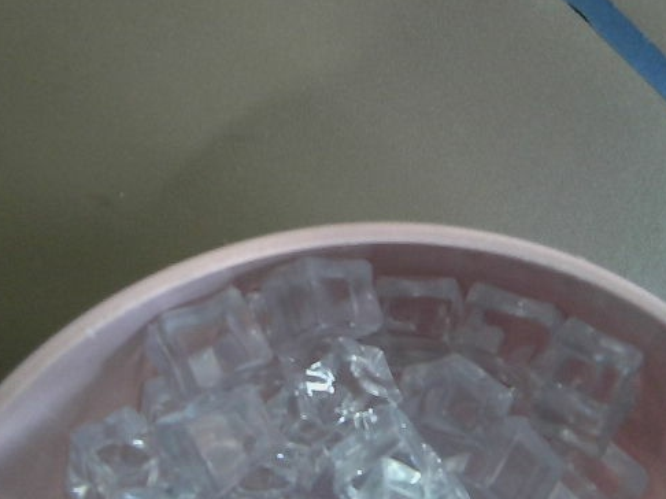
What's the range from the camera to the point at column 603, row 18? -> ~8 in.
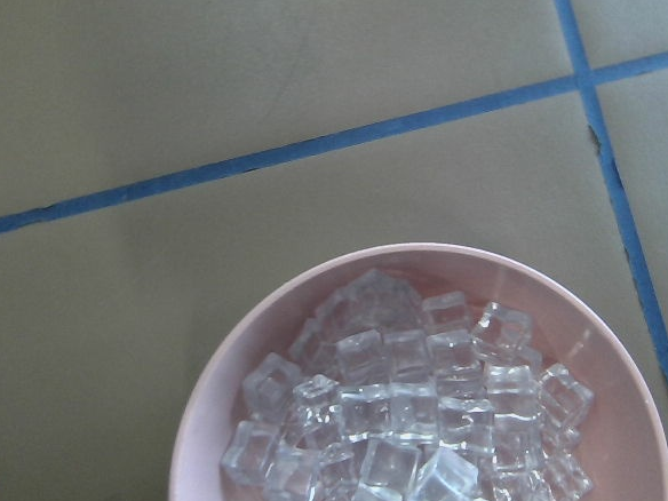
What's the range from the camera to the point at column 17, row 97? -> ~13 in.
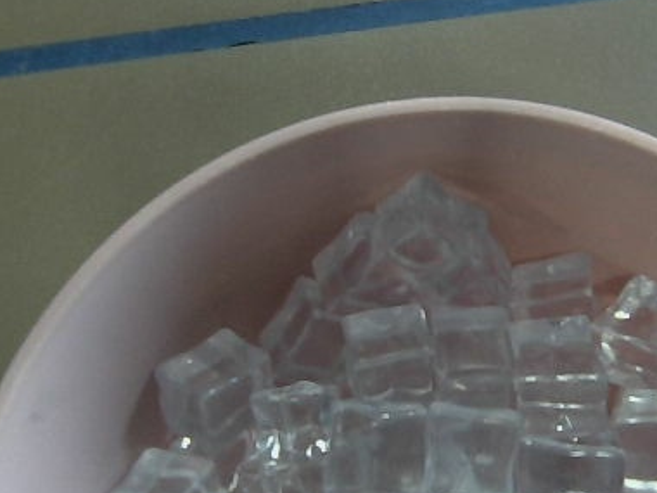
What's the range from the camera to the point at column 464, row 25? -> ~11 in.
